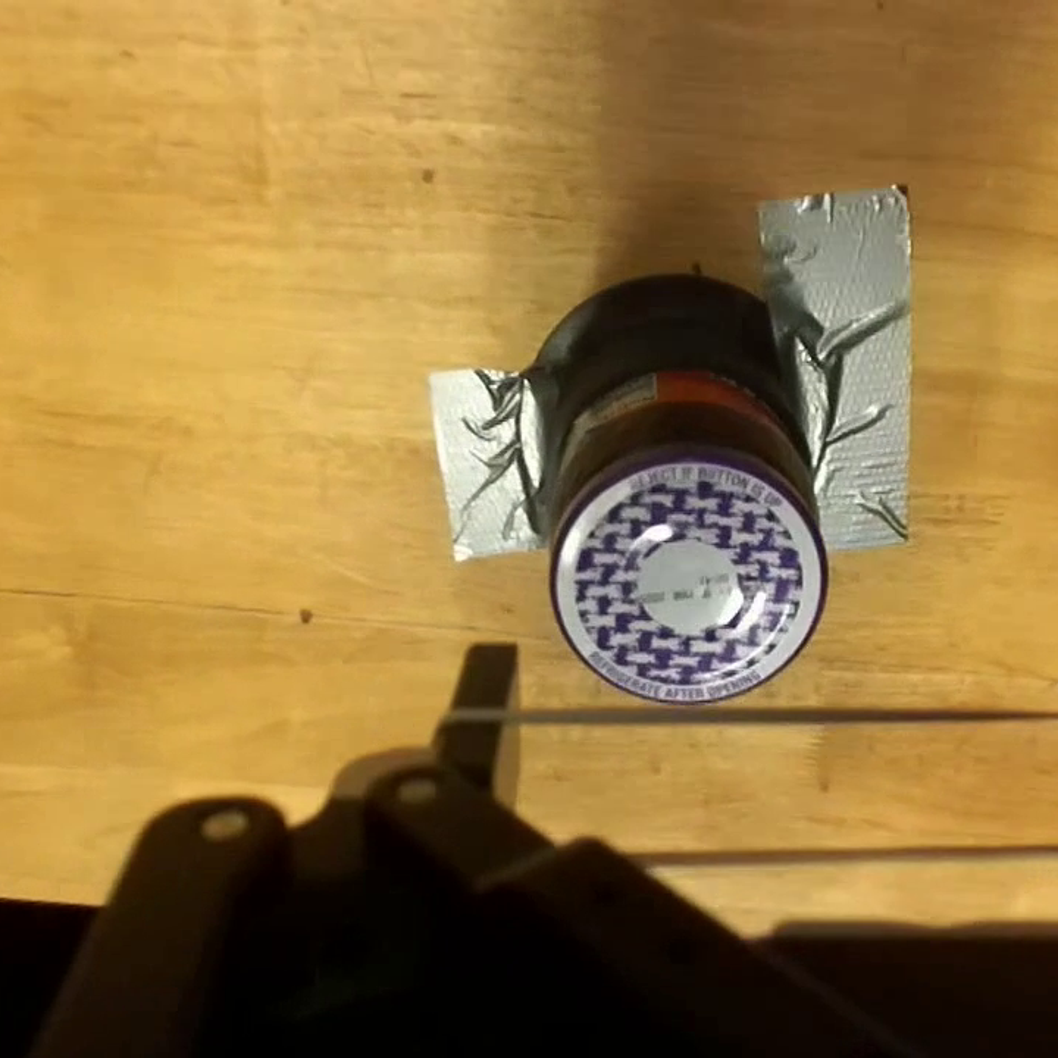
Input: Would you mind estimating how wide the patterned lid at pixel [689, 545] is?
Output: 6.2 cm
